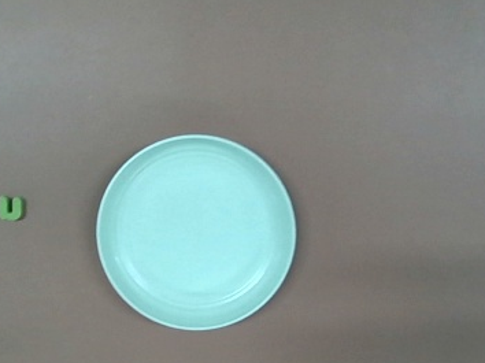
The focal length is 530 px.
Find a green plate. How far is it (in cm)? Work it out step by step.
Position in the image: (195, 232)
Edges: (96, 232), (296, 232)
Apparent size = 296 - 96 = 200 px
Real size ≈ 19.9 cm
Depth = focal length * real size / apparent size = 530 * 19.9 / 200 = 52.7 cm
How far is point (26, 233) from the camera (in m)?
0.56
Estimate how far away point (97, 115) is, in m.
0.53
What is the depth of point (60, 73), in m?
0.52
